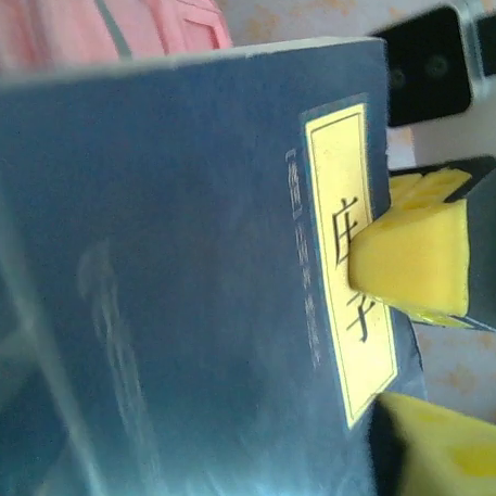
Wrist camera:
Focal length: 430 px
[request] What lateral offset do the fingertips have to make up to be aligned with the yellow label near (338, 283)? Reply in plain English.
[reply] It comes to 2.1 centimetres right.
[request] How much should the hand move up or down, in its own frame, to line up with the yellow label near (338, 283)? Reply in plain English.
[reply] Looks like 1.4 centimetres up.
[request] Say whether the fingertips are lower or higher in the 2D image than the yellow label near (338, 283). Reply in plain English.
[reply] In the 2D image, the fingertips appear lower than the yellow label near (338, 283).
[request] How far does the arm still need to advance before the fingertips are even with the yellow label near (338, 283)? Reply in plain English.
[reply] Close to 3.4 centimetres.
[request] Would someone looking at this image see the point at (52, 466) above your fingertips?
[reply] No.
